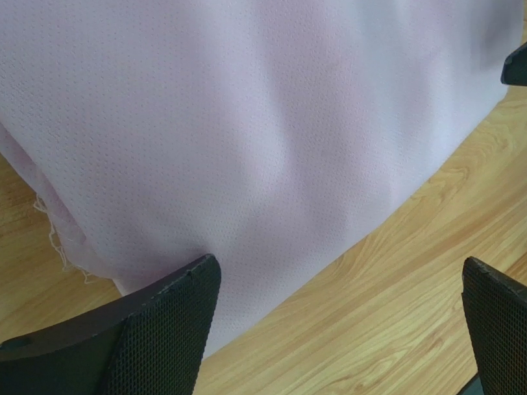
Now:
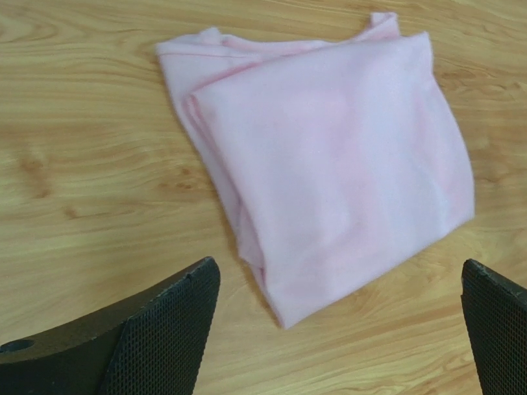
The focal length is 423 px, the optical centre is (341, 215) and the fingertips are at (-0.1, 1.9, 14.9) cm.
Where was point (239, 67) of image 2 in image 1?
out of view
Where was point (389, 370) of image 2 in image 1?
[388, 337]
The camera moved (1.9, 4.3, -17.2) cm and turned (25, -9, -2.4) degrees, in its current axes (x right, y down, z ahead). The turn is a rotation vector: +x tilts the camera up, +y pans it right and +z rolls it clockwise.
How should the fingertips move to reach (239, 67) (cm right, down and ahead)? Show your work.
In image 1: out of view, so can't triangulate
Estimated depth ≈ 32.5 cm
Right of the camera = (x - centre x) * depth / focal length = (239 - 341) * 32.5 / 423 = -7.8 cm
Down from the camera = (y - centre y) * depth / focal length = (67 - 215) * 32.5 / 423 = -11.4 cm
From the fingertips = (right, down, depth) - fingertips = (-7.8, -11.4, 32.5) - (-0.1, 1.9, 14.9) = (-7.7, -13.3, 17.6) cm
Between the fingers? no
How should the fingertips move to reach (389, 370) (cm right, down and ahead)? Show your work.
In image 1: (388, 337)
Lens distortion: small
With the camera's turn undone = (388, 337) rotated by (-25, 9, 2.4) degrees = (470, 599)
Parallax in y = 599 - 370 = 229 px
Pixels from centre = 599 - 215 = 384 px
Depth = (focal length * move down - pixels from centre * move ahead) / parallax = (423 * 4.3 - 384 * (-17.2)) / 229 = (1818.9 - (-6604.8)) / 229 = 8423.7 / 229 = 36.8 cm
Right of the camera = (x - centre x) * depth / focal length = (389 - 341) * 36.8 / 423 = 4.2 cm
Down from the camera = (y - centre y) * depth / focal length = (370 - 215) * 36.8 / 423 = 13.5 cm
From the fingertips = (right, down, depth) - fingertips = (4.2, 13.5, 36.8) - (-0.1, 1.9, 14.9) = (4.3, 11.6, 21.9) cm
Between the fingers? no
